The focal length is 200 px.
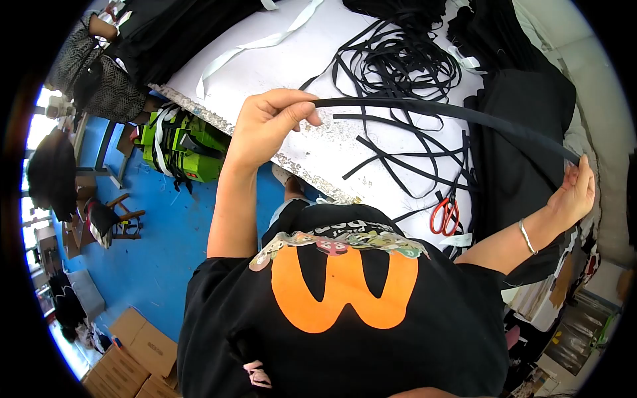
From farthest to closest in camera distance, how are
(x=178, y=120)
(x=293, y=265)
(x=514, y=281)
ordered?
(x=178, y=120)
(x=514, y=281)
(x=293, y=265)

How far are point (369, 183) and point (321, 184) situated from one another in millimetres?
115

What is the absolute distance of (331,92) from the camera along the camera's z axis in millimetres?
461

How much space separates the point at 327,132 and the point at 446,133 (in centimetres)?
34.8

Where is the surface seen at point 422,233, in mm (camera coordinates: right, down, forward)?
(255, 96, 542)

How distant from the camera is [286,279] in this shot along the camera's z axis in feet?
0.587

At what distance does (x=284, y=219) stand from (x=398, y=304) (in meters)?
0.250

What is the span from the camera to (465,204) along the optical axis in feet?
1.741

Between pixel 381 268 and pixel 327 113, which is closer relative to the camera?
pixel 381 268

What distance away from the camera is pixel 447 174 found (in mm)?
509

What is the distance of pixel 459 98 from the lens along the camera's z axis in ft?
1.620

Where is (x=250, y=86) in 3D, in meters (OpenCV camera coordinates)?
(-0.219, -0.298, 0.443)

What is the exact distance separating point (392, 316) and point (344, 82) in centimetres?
50.9

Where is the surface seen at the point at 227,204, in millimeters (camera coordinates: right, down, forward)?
(-140, 6, 243)

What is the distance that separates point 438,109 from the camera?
6.65 inches

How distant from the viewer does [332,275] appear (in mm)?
184

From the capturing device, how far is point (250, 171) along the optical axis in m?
0.229

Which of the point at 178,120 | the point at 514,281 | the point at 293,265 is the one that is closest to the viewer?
the point at 293,265

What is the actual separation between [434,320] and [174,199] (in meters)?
1.733

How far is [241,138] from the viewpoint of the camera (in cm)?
20.2

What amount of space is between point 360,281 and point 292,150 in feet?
1.195

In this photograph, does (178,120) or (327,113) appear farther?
(178,120)
